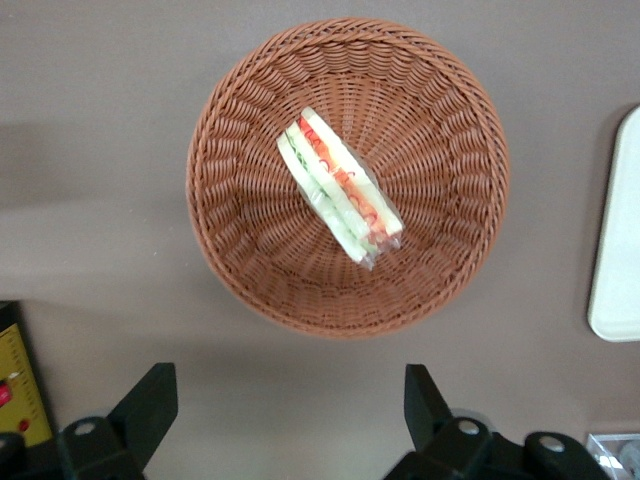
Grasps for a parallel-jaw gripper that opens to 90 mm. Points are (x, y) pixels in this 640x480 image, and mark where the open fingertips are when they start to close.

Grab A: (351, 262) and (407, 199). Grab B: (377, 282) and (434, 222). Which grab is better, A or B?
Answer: A

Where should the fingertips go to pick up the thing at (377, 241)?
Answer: [[317, 226], [385, 176]]

